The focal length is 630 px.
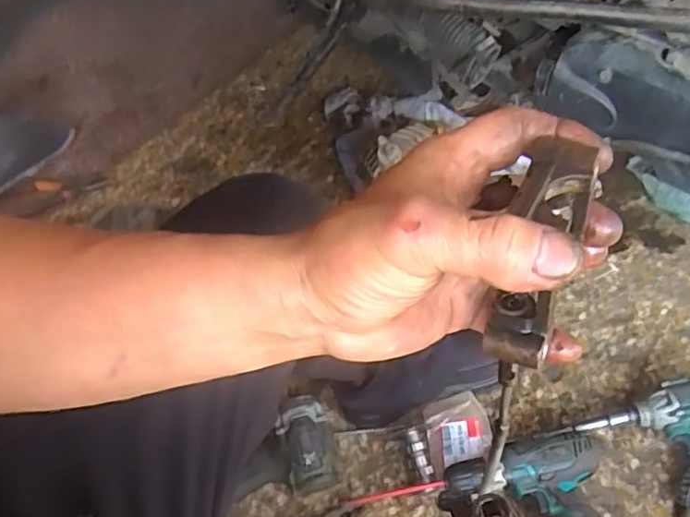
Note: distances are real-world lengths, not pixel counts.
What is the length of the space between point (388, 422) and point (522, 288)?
24.75 inches

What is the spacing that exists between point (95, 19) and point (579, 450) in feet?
4.25

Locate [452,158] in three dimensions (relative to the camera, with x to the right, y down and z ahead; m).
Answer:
(0.043, -0.039, 0.246)

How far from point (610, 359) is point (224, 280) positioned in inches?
28.00

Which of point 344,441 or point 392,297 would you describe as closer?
point 392,297

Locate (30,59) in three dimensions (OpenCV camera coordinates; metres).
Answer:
(-0.632, -0.399, 1.366)

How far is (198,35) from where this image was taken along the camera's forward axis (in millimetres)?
1387

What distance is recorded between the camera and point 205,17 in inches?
55.38

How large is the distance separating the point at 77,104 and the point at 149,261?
123.6 centimetres

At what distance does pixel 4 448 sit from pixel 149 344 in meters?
0.18

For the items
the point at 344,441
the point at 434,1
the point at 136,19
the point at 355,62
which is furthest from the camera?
the point at 136,19

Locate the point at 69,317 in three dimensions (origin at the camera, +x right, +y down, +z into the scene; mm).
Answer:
(-111, 25, 266)

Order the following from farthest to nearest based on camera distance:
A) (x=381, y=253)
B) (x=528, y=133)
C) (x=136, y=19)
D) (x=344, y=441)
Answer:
(x=136, y=19), (x=344, y=441), (x=528, y=133), (x=381, y=253)

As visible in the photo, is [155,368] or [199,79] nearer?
[155,368]

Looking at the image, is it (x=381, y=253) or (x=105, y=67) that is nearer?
(x=381, y=253)

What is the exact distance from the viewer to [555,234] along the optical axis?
20.0 centimetres

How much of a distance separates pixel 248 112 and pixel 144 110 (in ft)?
0.67

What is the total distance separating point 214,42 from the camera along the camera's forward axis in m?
1.37

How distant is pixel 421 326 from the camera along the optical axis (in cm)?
26.7

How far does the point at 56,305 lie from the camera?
26.6 centimetres

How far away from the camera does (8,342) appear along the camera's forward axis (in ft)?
0.91

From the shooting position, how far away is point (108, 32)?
1.41m

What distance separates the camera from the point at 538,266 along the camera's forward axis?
7.85 inches
